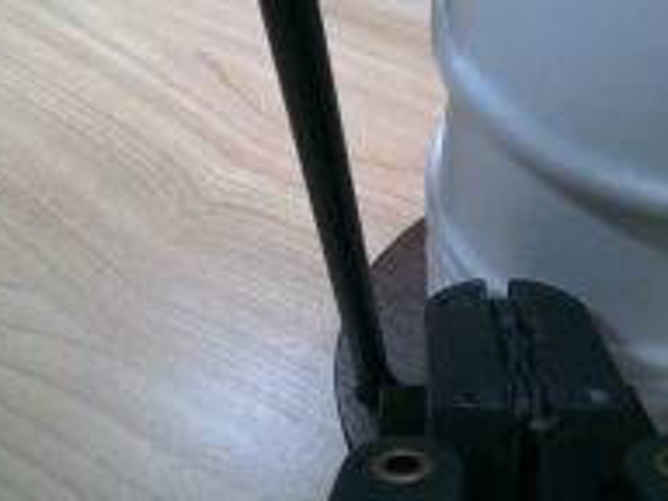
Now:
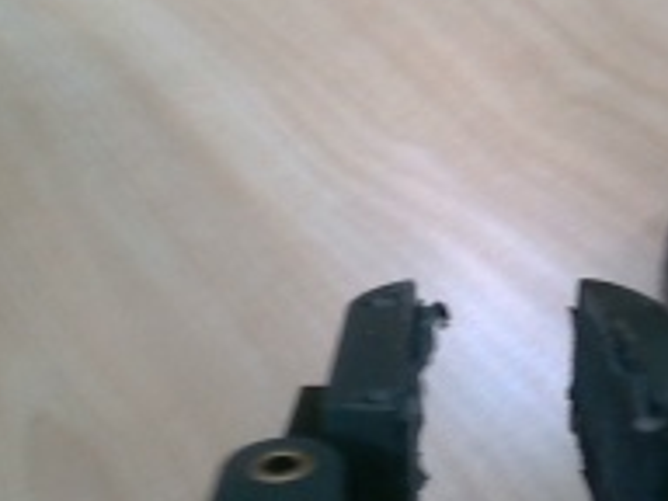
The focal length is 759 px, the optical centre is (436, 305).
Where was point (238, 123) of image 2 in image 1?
out of view
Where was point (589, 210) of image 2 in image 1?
[248, 336]
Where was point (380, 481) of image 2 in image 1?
on the gripper
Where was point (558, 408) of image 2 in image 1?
out of view
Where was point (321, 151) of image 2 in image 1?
out of view
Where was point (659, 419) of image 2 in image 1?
on the gripper
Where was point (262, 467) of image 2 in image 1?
on the gripper
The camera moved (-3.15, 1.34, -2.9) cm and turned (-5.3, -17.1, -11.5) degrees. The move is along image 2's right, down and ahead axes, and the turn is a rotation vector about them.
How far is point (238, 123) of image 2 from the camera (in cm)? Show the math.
Same point in image 1: out of view, so can't triangulate
Depth by eye ~ 25.0 cm
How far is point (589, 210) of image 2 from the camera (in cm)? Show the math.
Same point in image 1: (248, 336)
Lens distortion: small
Corrected for the turn = (248, 336) rotated by (5.3, 17.1, 11.5) degrees = (481, 251)
Disparity in x = 481 - 589 = -108 px
Pixels from centre = 481 - 436 = 45 px
Depth = (focal length * move right - pixels from centre * move ahead) / disparity = (759 * (-3.15) - 45 * (-2.9)) / (-108) = (-2390.85 - (-130.5)) / (-108) = -2260.35 / (-108) = 20.9 cm
